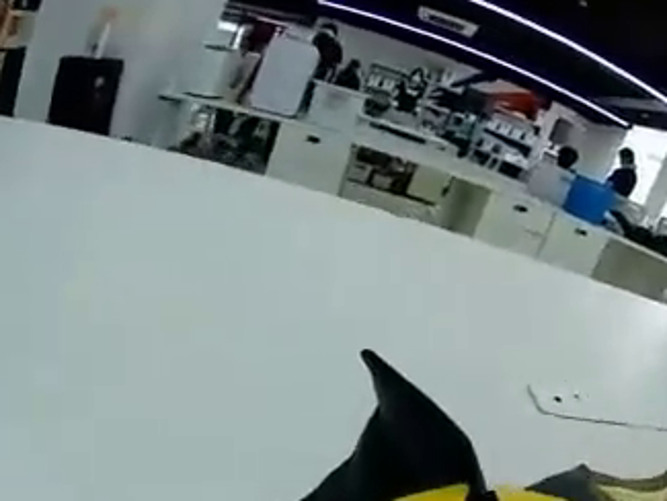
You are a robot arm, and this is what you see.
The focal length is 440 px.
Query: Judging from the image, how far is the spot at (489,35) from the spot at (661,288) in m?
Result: Estimated: 4.60 meters.
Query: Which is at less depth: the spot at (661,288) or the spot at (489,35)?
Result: The nearer one is the spot at (661,288).
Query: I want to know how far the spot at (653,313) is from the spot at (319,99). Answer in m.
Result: Estimated: 1.88 meters.
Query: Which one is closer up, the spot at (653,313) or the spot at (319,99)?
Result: The spot at (653,313) is in front.
